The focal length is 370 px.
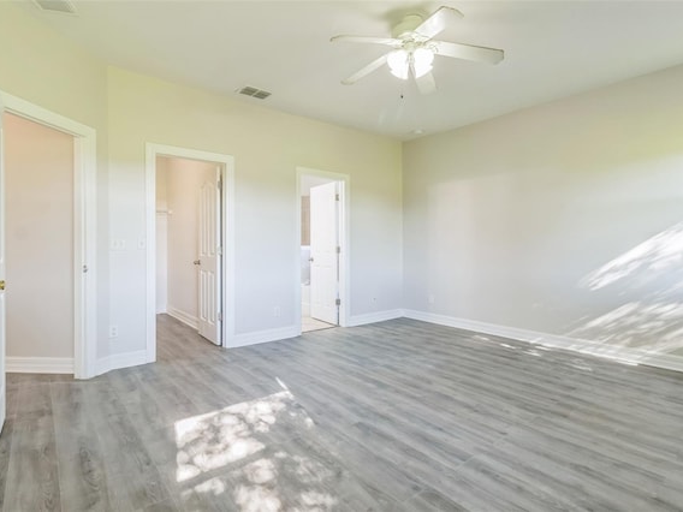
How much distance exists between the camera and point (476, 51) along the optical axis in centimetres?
244

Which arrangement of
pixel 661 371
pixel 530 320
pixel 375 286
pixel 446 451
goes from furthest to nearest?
pixel 375 286 → pixel 530 320 → pixel 661 371 → pixel 446 451

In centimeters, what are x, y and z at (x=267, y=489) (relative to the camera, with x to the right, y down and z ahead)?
(-36, 115, 180)

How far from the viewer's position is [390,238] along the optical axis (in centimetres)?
591

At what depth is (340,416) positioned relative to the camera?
2576mm

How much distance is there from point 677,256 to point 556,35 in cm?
238

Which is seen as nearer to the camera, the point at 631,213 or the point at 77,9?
the point at 77,9

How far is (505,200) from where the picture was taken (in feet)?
15.7

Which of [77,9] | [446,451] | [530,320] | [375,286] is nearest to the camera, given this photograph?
[446,451]

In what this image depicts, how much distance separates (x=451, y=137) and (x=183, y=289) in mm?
4694

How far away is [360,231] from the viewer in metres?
5.54

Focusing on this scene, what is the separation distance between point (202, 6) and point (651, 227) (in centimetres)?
444

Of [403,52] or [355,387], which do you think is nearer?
[403,52]

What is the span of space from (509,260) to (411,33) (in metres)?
3.24

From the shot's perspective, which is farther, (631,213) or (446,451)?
(631,213)

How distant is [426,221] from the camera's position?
5700 mm

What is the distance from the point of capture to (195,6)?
2.54 meters

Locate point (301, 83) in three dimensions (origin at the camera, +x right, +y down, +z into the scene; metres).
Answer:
(-0.41, -1.77, 3.76)

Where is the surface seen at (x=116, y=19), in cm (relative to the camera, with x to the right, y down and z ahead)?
(-168, -176, 271)

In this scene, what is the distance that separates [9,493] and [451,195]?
5.25m

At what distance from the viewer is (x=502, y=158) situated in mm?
4788

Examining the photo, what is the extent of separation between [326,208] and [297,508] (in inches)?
176

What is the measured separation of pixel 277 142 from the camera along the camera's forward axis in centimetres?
463
